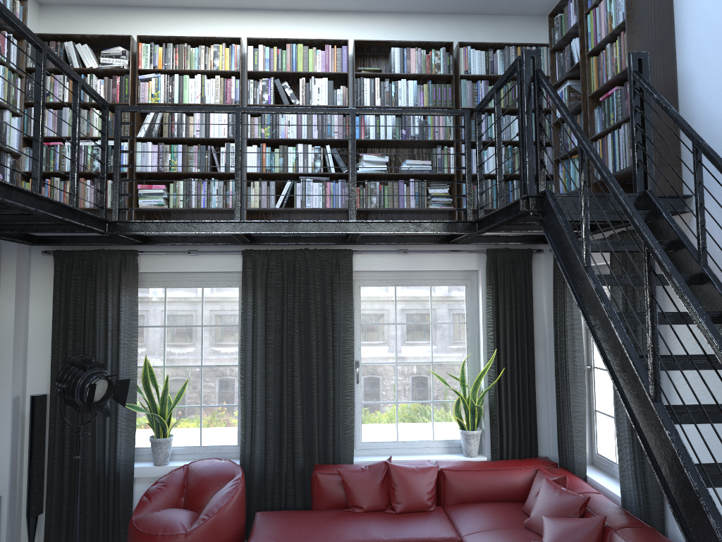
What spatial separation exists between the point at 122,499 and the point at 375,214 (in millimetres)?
3101

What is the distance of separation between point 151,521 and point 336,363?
5.93 feet

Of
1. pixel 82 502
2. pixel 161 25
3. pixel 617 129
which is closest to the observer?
pixel 617 129

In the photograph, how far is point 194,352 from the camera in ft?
17.7

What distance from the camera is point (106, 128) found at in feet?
14.4

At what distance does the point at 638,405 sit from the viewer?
2422 millimetres

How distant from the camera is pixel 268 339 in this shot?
17.0ft

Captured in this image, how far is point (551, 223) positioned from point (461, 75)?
244cm

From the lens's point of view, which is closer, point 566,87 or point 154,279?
point 566,87

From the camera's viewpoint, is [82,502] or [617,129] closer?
[617,129]

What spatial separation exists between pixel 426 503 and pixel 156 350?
2.58 m

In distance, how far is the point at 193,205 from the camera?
510cm

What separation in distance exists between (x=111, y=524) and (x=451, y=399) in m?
2.97

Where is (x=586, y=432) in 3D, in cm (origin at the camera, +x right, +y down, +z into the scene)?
(184, 152, 509)

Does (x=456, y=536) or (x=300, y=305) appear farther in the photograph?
(x=300, y=305)

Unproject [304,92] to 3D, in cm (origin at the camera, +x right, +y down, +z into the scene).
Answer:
(-48, -129, 526)

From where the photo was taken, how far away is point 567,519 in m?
3.90

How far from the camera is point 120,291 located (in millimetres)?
5189

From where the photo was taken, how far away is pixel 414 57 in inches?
210

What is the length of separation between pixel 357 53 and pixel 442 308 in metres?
2.40

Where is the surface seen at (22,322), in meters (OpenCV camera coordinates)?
(-2.75, 0.62, 5.08)

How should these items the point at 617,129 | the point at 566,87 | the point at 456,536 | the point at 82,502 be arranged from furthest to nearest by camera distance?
the point at 82,502, the point at 566,87, the point at 456,536, the point at 617,129

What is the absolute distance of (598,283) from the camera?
2790 mm
